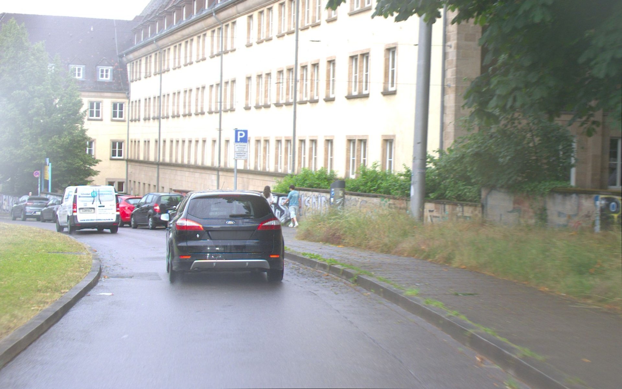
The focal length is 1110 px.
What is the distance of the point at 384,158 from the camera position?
159 feet

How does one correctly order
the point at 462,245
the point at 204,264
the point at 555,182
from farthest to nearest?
1. the point at 555,182
2. the point at 462,245
3. the point at 204,264

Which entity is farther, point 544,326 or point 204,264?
point 204,264

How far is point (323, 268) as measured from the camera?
20.8m

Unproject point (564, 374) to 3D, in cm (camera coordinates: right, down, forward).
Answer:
(188, 135, 820)

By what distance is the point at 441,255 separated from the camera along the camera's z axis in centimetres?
2063

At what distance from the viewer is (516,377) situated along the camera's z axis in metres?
8.90

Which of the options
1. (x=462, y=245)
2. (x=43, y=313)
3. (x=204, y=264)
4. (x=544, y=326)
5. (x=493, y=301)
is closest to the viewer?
(x=544, y=326)

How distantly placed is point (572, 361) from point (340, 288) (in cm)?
815

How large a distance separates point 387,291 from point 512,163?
1778 centimetres

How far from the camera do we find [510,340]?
1003 cm

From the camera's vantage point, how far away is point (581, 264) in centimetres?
1493

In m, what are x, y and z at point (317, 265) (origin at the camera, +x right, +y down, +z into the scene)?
(0.17, 1.46, 21.83)

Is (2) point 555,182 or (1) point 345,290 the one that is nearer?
(1) point 345,290

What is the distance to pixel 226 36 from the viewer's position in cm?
7653

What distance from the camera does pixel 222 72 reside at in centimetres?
7778

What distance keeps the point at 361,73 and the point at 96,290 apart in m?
37.2

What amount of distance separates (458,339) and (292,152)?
5057 cm

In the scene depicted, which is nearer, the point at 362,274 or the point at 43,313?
the point at 43,313

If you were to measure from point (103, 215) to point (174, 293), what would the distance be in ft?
86.4

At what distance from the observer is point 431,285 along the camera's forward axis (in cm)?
1545

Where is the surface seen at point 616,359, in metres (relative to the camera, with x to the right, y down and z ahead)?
(2.47, 1.34, 8.90)

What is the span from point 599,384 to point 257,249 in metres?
9.26
